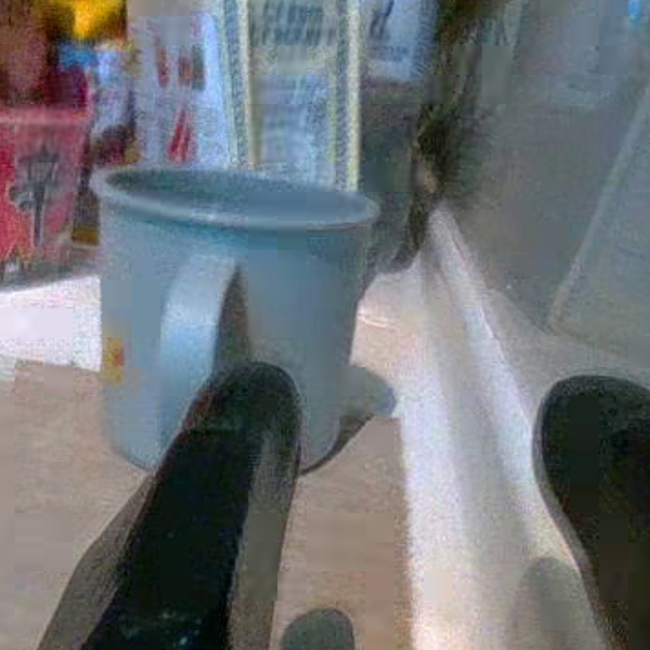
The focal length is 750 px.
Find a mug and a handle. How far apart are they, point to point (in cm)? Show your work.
Mug: pixel (229, 267), depth ≈ 17.7 cm
Handle: pixel (205, 340), depth ≈ 16.2 cm
Difference in the image plane ≈ 1.8 cm
Depth difference = 17.7 − 16.2 = 1.5 cm
Distance = √(difference in the image plane² + depth difference²) = √(1.8² + 1.5²) = 2.3 cm
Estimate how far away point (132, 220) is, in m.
0.185
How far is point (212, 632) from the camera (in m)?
0.060
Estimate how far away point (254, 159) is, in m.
0.355
